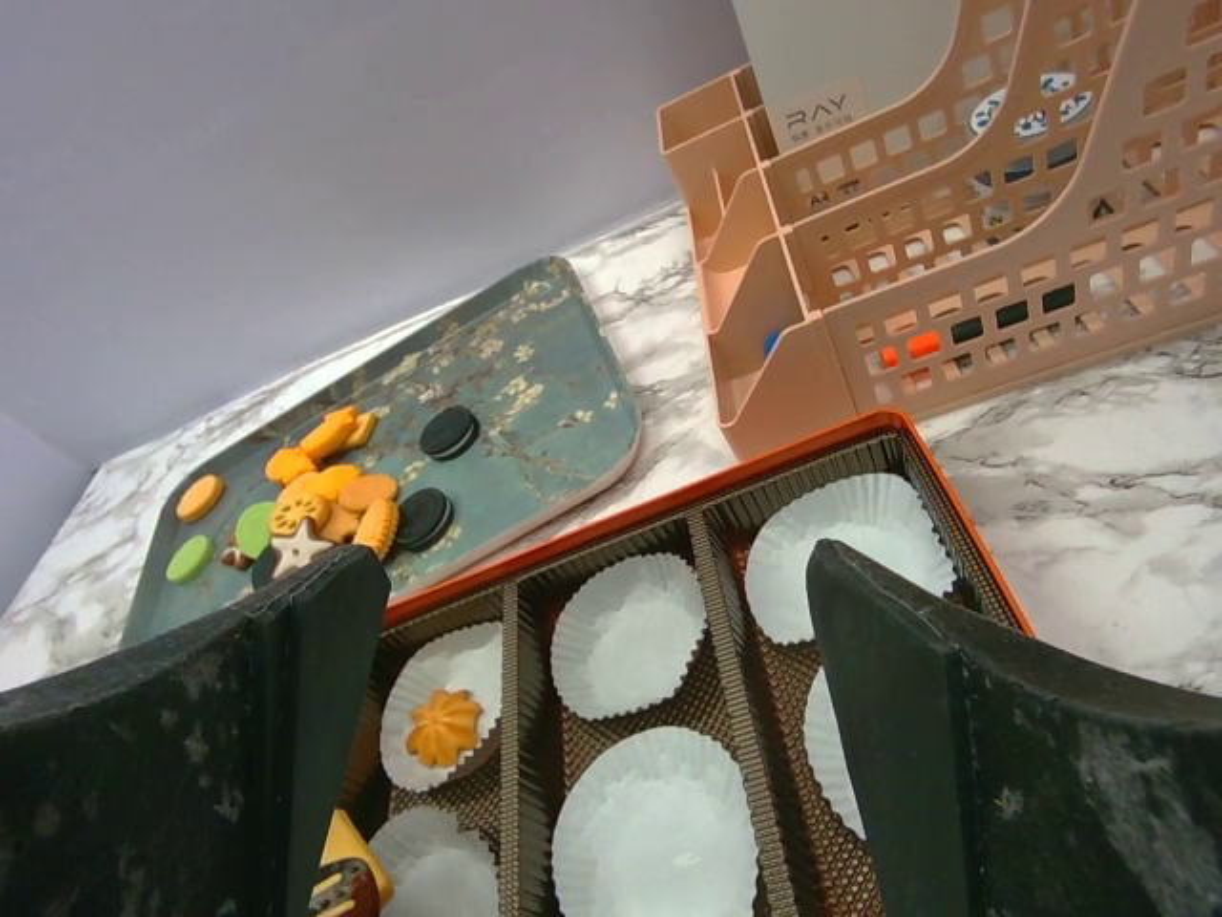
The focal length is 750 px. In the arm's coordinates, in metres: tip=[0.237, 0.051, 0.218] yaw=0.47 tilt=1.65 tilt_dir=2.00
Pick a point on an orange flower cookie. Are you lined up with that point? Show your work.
Orange flower cookie: at (443, 734)
Spot straight below the gripper: (842, 860)
Gap right in the image ≈ -0.187 m
Gap up in the image ≈ 0.084 m
Image right, in the arm's axes = (cos(yaw), sin(yaw)) = (cos(0.47), sin(0.47)) = (0.892, 0.453)
Image up, in the arm's axes = (-sin(yaw), cos(yaw)) = (-0.453, 0.892)
Move = gap right × image right + gap up × image up = -0.187 × (0.892, 0.453) + 0.084 × (-0.453, 0.892) = (-0.205, -0.010) m
Target = tip + move = (0.237, 0.051) + (-0.205, -0.010) = (0.032, 0.041) m
Length of the move = √((-0.205)² + (-0.010)²) = 0.205 m
Lined up (within 0.02 m)? 0.205 ≥ 0.02, so no
